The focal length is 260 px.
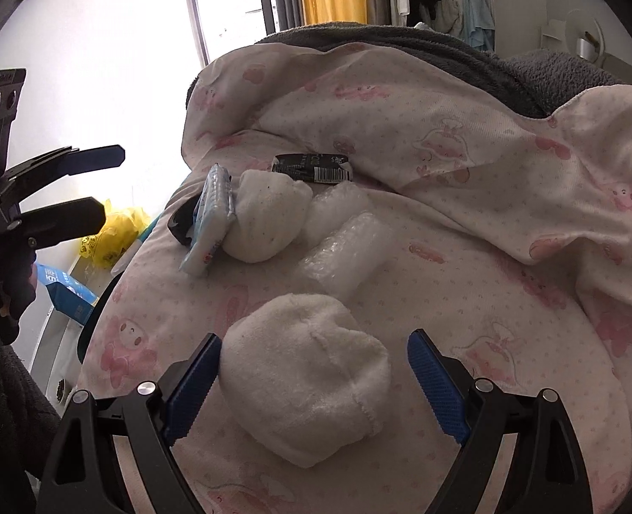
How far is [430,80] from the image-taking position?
0.726ft

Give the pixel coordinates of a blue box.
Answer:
(69, 294)

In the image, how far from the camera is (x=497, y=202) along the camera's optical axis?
168 mm

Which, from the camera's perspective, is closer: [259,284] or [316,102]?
[259,284]

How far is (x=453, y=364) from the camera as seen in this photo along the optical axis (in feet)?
0.266

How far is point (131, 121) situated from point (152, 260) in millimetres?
1434

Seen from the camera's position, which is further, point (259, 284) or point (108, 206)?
point (108, 206)

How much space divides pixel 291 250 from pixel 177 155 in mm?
1763

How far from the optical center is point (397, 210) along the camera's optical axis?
213 millimetres

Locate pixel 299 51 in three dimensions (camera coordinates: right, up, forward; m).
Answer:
(-0.020, 0.254, 0.248)

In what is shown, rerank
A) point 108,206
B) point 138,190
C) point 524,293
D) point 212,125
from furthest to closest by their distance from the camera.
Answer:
1. point 138,190
2. point 108,206
3. point 212,125
4. point 524,293

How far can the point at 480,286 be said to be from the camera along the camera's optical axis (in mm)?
150

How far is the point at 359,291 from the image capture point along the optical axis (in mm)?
155

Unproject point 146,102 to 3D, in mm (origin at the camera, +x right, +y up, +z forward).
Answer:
(-1013, 933, 1110)

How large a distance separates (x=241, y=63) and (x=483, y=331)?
0.380 meters

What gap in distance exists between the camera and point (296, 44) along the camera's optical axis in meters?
0.260

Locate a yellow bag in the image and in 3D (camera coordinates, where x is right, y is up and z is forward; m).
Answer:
[112, 229], at (-0.800, 0.112, 0.789)

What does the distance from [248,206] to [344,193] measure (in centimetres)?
7.1

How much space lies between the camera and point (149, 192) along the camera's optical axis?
1.211 metres
